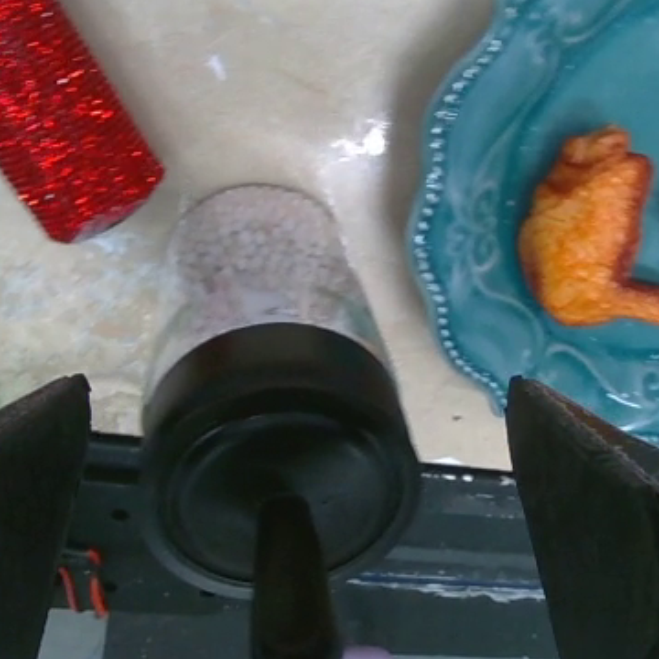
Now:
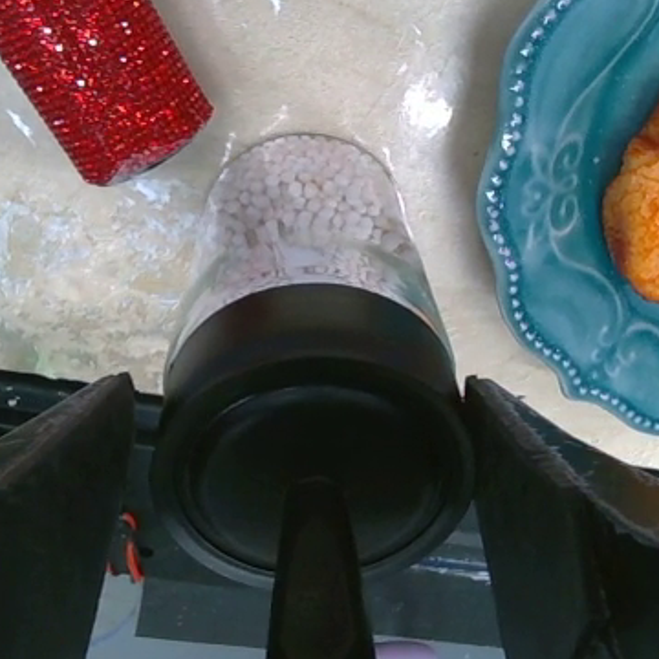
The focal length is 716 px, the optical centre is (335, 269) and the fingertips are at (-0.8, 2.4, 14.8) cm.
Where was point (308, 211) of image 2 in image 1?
[259, 256]
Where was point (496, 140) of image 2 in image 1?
[420, 190]
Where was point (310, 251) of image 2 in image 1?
[265, 294]
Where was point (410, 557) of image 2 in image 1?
[368, 562]
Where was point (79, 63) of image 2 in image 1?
[39, 128]
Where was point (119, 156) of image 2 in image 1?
[82, 217]
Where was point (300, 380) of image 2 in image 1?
[266, 408]
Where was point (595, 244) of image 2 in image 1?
[514, 276]
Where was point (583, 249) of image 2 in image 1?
[503, 282]
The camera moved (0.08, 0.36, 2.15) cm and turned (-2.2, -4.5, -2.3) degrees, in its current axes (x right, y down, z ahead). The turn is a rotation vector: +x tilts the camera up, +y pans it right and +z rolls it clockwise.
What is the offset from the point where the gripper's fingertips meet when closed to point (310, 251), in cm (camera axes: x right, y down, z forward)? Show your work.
Same point in image 1: (265, 294)
Lens distortion: small, but the point shifts too little to triangulate reliably
Estimated depth ~ 14.7 cm
Right of the camera = (x - centre x) * depth / focal length = (310 - 335) * 14.7 / 716 = -0.5 cm
Down from the camera = (y - centre y) * depth / focal length = (251 - 269) * 14.7 / 716 = -0.4 cm
From the fingertips = (right, down, depth) - fingertips = (-0.5, -0.4, 14.7) - (-0.8, 2.4, 14.8) = (0.3, -2.8, -0.1) cm
Would closing now pinch that exact spot? no
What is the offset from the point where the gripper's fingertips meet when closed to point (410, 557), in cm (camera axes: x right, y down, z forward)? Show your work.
Same point in image 1: (368, 562)
Lens distortion: small
Corrected for the turn = (368, 562) rotated by (2.2, 4.5, 2.3) degrees = (413, 534)
Shift in y = 534 - 557 = -23 px
Pixels from centre = 534 - 269 = 265 px
Depth = (focal length * move down - pixels from centre * move ahead) / shift = (716 * 0.36 - 265 * 2.15) / (-23) = (257.76 - 569.75) / (-23) = -311.99 / (-23) = 13.6 cm
Right of the camera = (x - centre x) * depth / focal length = (410 - 335) * 13.6 / 716 = 1.4 cm
Down from the camera = (y - centre y) * depth / focal length = (557 - 269) * 13.6 / 716 = 5.5 cm
From the fingertips = (right, down, depth) - fingertips = (1.4, 5.5, 13.6) - (-0.8, 2.4, 14.8) = (2.2, 3.1, -1.2) cm
Would closing now pinch that exact spot? maybe
